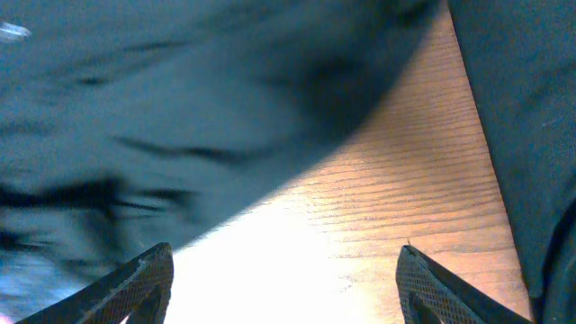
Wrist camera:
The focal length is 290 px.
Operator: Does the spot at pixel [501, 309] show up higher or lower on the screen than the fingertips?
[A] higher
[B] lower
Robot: [B]
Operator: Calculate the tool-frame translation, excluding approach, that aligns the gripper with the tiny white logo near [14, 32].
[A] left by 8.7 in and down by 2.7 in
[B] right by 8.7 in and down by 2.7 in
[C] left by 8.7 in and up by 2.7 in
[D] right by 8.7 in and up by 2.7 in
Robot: [C]
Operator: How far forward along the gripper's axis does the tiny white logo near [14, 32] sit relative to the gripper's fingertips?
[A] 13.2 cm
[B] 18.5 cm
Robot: [B]
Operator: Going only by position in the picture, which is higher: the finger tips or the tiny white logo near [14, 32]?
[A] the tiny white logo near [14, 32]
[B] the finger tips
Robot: [A]
